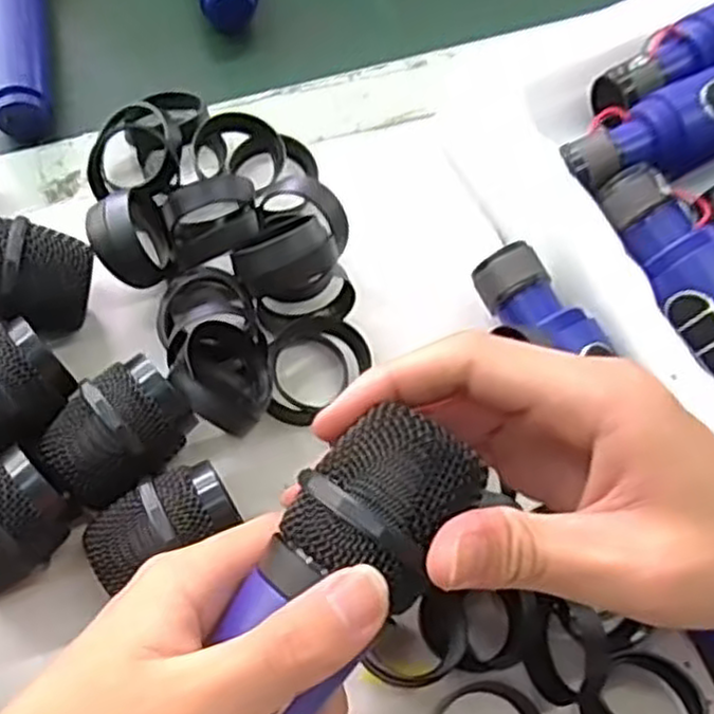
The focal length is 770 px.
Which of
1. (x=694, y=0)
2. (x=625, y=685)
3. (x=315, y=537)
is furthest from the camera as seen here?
(x=694, y=0)

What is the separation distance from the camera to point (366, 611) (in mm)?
185

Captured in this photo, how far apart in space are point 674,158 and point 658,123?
0.055ft

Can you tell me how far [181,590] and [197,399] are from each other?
0.115 m

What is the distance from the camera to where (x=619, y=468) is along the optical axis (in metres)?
0.220

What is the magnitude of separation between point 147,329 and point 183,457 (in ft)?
0.216

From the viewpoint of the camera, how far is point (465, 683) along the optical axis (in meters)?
0.308

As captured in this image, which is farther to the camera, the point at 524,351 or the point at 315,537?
the point at 524,351

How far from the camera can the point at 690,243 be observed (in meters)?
0.368

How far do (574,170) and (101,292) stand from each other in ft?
0.725

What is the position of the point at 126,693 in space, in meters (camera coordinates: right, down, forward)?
(-0.058, 0.085, 0.177)

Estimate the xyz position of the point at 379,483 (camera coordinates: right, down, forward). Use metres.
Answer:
(0.005, 0.035, 0.207)

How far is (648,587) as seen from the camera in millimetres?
207

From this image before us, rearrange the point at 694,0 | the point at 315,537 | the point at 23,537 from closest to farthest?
the point at 315,537
the point at 23,537
the point at 694,0

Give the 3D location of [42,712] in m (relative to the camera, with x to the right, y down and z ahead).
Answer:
(-0.082, 0.093, 0.179)

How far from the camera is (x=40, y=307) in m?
0.315

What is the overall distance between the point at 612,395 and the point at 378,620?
88 mm

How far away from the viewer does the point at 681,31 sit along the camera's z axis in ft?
1.399

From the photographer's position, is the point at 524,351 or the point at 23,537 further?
the point at 23,537

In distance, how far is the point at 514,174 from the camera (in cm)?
39.7

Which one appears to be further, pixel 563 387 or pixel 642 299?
pixel 642 299

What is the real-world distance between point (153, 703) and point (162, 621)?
2.6cm

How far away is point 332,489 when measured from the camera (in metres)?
0.207
